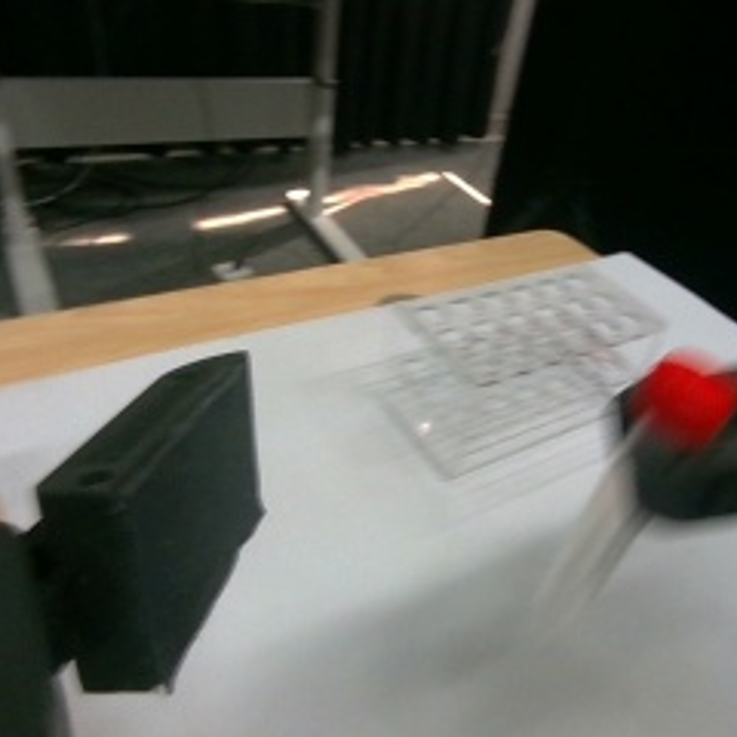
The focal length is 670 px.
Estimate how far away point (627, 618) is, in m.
0.327
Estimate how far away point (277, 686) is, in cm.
27.2
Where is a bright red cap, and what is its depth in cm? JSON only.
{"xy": [686, 397], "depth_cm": 15.7}
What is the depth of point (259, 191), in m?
2.035
